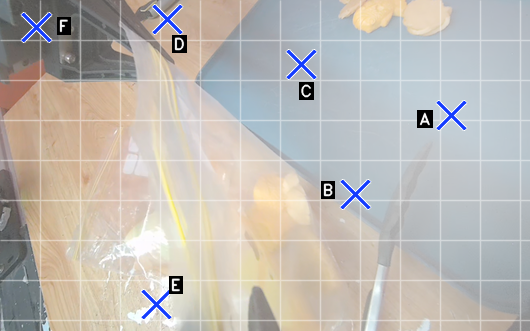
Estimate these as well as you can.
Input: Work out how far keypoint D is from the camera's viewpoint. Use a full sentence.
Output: Keypoint D appears at a camera distance of 18.2 inches.
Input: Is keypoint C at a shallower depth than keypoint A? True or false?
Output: false
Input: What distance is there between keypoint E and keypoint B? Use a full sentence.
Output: The straight-line distance between keypoint E and keypoint B is 8.9 inches.
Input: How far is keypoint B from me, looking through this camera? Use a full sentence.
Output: Keypoint B is at a depth of 10.3 inches.
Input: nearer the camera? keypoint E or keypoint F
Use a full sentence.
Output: In the depth comparison of keypoint E and keypoint F, the closer one is keypoint F.
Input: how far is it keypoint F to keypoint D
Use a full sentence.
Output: In the real scene, keypoint F and keypoint D are separated by 13.9 inches, point to point.
